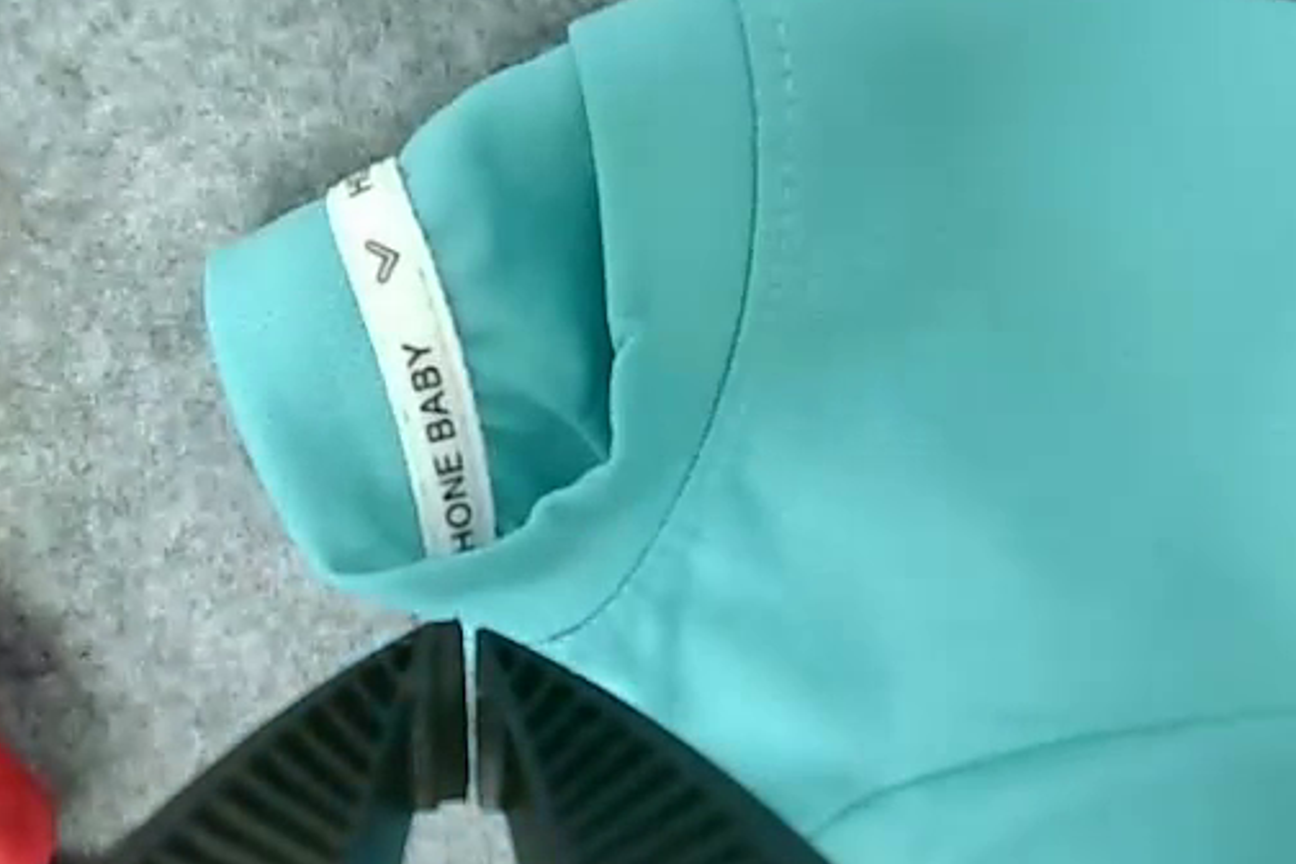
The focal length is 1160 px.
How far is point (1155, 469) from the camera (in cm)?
15.8
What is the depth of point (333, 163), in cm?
16.3
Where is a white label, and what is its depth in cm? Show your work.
Pixel: (415, 369)
Edges: (363, 173), (472, 548)
Apparent size = √((472 - 363)² + (548 - 173)²) = 391 px
Real size ≈ 5.1 cm
Distance = focal length × real size / apparent size = 1160 × 5.1 / 391 = 15.1 cm
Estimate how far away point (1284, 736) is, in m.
0.158
